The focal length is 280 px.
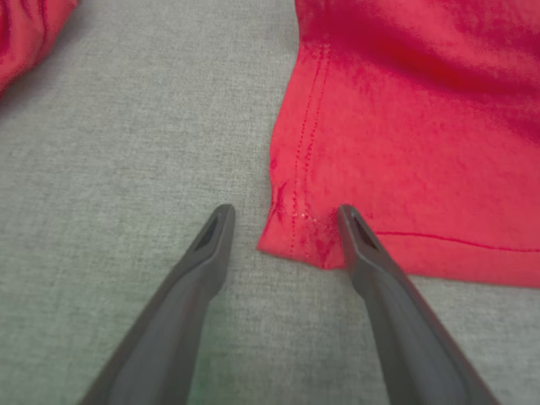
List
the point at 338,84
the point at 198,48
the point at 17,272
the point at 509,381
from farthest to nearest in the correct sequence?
the point at 198,48
the point at 338,84
the point at 17,272
the point at 509,381

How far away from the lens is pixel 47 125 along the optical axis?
132 mm

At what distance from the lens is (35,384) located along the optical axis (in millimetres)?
90

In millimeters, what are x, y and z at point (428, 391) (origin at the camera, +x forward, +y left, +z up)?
(49, -30, -35)

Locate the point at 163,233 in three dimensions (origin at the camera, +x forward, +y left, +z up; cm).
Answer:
(10.6, 3.9, -1.1)

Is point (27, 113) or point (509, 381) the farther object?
point (27, 113)

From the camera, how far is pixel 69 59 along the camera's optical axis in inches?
6.06

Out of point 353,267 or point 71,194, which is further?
point 71,194

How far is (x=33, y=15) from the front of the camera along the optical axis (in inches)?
5.54

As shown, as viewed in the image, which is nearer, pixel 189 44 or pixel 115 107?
pixel 115 107

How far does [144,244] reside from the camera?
10.5cm

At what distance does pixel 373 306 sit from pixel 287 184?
5.5 cm

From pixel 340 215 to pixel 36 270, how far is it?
0.110 meters

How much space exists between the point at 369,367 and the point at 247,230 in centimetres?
6.0

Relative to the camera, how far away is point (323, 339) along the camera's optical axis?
3.47 inches

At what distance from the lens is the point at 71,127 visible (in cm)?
13.1

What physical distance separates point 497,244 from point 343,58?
0.356 ft

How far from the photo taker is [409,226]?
10.1 centimetres

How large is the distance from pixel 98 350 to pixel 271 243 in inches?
2.52

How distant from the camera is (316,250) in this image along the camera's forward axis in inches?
3.89

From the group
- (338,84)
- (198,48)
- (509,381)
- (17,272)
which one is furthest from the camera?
(198,48)

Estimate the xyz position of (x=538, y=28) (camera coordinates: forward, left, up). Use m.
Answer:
(0.095, -0.107, 0.070)
